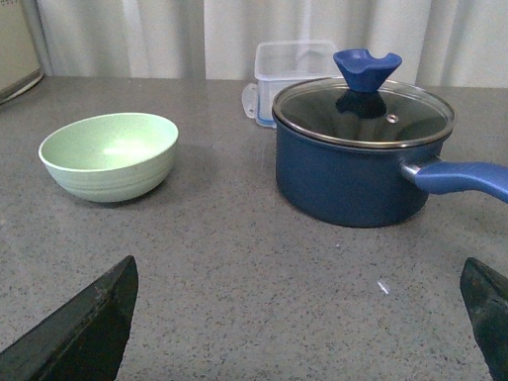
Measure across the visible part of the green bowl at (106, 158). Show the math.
Actual span ≈ 12.3 cm
Opposite edges: (40, 157), (174, 157)
Span in the image = 174 - 40 = 134 px
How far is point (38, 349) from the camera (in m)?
0.067
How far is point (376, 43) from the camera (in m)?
0.700
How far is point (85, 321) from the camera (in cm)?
7.5
